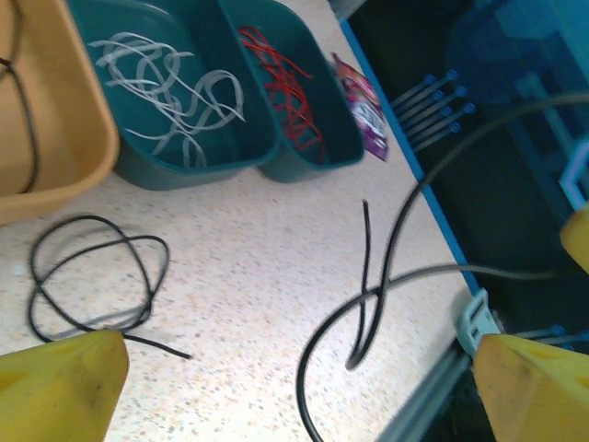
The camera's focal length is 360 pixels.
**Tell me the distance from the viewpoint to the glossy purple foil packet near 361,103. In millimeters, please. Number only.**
585

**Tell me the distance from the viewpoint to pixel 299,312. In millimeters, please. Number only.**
385

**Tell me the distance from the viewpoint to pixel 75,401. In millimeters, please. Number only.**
74

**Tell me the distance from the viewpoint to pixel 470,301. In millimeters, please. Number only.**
662

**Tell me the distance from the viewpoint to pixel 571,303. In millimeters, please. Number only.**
635

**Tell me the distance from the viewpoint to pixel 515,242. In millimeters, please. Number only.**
675

